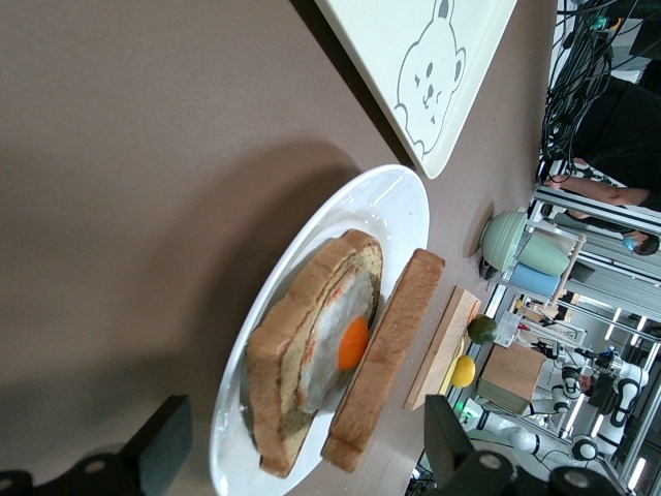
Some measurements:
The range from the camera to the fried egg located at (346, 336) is 9.1 inches.
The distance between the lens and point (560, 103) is 36.1 inches.
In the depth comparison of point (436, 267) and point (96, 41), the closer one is point (96, 41).
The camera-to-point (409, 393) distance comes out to 27.7 inches.
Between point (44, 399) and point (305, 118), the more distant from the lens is point (305, 118).
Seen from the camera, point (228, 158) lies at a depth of 6.4 inches.
